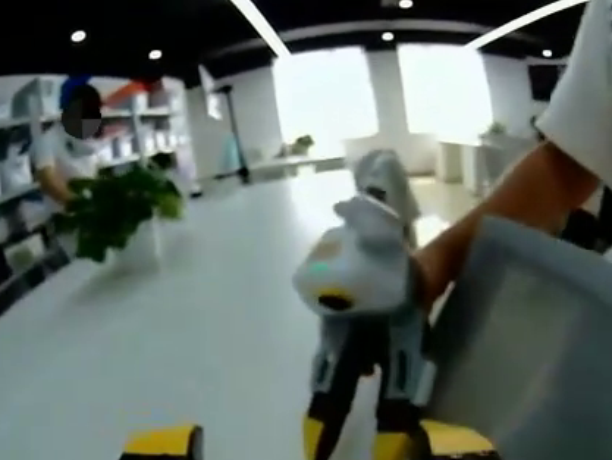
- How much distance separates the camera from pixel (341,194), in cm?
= 120.2
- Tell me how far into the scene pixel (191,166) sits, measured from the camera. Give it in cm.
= 445.6
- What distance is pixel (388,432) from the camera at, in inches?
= 6.5
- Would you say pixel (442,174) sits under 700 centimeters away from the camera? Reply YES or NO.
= YES
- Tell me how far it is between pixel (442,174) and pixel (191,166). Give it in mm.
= 3811
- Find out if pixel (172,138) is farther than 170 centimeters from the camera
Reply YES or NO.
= YES
